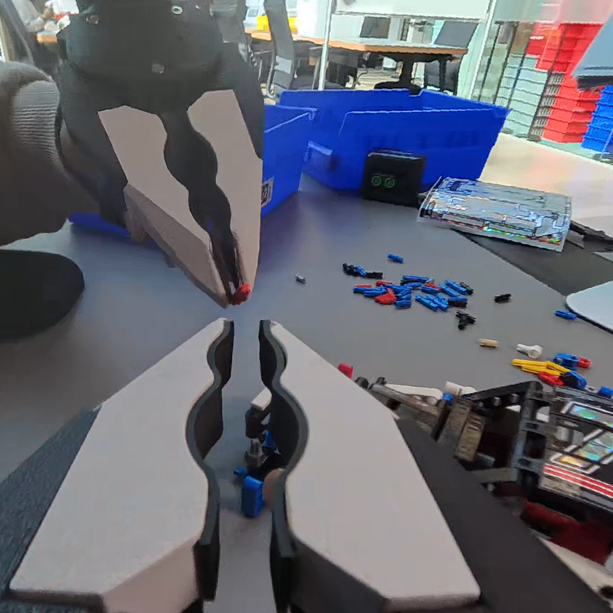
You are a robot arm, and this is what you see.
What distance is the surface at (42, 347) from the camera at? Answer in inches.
12.8 in
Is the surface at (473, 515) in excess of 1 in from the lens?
yes
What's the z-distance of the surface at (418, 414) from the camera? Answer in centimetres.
22.7 cm
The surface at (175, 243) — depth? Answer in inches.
7.6 in
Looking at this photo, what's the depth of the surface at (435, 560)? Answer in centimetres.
6.6 cm
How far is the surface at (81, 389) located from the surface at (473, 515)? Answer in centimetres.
27.6 cm
